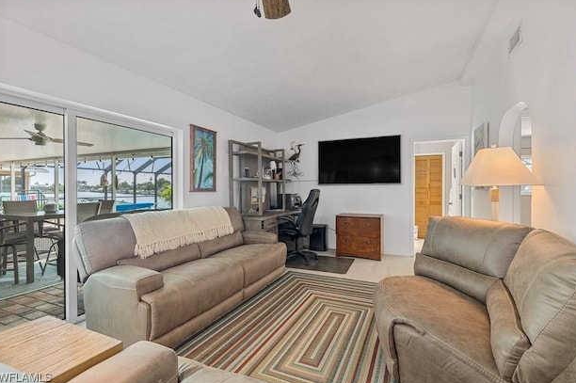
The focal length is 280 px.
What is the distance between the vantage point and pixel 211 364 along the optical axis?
185 cm

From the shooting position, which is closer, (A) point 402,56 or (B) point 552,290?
(B) point 552,290

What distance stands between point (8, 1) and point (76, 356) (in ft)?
6.92

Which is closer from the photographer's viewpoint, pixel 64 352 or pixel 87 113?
pixel 64 352

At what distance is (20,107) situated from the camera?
2.08m

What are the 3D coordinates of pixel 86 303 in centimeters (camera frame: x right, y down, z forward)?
(-150, 83, 208)

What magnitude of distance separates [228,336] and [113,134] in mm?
2181

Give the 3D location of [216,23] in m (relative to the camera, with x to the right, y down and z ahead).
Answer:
(-0.55, -1.29, 2.11)

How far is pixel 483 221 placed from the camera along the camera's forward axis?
2.07 m

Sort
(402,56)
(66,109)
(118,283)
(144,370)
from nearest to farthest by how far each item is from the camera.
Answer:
(144,370) < (118,283) < (66,109) < (402,56)

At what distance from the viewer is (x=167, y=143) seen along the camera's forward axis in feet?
10.9

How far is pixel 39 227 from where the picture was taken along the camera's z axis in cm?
224

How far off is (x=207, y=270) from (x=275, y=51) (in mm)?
2097

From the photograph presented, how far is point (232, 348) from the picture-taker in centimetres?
202

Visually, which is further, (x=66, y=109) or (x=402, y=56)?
(x=402, y=56)

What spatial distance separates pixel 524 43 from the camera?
2.23m

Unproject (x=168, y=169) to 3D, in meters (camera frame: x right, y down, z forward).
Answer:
(-1.43, -0.26, 3.35)

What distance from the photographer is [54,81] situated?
2111 millimetres

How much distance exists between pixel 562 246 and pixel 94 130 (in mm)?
3363

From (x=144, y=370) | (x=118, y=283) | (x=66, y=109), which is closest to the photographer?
(x=144, y=370)

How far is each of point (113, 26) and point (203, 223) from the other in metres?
1.93

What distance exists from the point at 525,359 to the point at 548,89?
1.78 m

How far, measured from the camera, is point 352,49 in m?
2.80
